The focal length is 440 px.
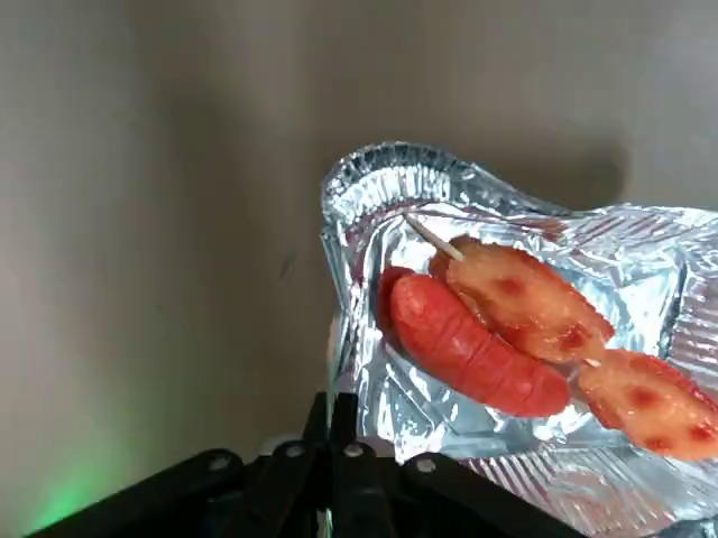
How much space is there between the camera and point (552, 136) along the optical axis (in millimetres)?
225

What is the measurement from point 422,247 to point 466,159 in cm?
7.4

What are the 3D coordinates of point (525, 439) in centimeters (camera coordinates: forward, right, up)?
(20.5, 7.8, -7.8)

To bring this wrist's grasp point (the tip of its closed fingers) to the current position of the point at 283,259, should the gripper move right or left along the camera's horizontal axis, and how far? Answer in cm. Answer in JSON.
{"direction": "left", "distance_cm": 3.7}

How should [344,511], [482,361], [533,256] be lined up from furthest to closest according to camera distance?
[533,256] → [482,361] → [344,511]

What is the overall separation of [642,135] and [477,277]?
0.421 feet

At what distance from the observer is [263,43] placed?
0.661 feet

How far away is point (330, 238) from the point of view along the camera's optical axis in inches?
6.68

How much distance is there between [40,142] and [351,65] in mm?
164

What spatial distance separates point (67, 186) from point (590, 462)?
302mm

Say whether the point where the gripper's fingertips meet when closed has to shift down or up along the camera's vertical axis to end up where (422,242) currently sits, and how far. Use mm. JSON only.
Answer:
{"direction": "up", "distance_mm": 64}

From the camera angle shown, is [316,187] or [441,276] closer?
[441,276]

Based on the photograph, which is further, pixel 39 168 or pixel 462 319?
pixel 39 168

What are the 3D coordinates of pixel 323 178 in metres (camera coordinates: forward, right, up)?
(0.233, -0.020, 0.052)

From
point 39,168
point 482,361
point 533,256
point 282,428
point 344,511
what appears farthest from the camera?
point 282,428

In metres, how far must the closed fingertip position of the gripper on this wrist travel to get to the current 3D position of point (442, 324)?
0.06

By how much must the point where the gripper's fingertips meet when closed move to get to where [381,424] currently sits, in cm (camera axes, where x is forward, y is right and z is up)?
(3.0, 1.7, -1.3)

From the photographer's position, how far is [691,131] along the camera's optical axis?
224 mm

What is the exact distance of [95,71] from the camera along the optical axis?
0.675 ft

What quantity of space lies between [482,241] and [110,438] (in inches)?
12.30

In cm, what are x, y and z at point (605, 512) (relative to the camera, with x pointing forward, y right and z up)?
(19.0, 10.8, -10.5)

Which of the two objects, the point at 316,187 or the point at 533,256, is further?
the point at 316,187

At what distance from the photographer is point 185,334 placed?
28.2 centimetres

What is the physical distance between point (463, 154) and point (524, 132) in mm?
32

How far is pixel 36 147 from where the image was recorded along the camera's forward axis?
0.22m

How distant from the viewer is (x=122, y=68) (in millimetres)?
206

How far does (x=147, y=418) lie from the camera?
1.044ft
